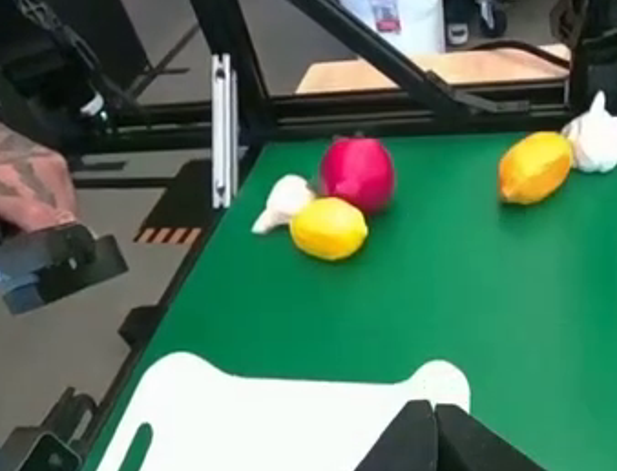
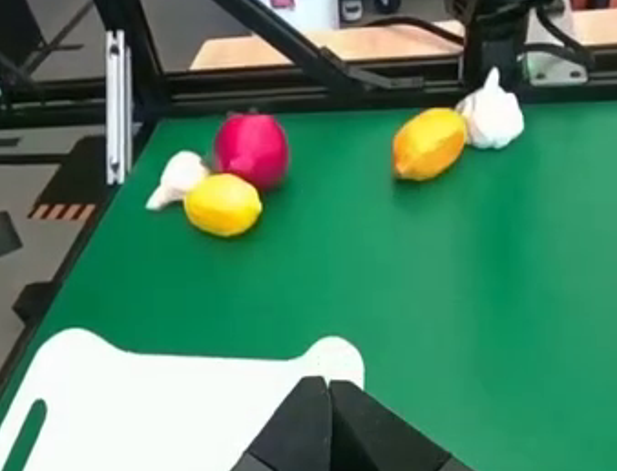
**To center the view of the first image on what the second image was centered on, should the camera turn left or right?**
Right

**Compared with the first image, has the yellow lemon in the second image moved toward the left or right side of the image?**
Left

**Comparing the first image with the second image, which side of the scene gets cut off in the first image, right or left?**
Right

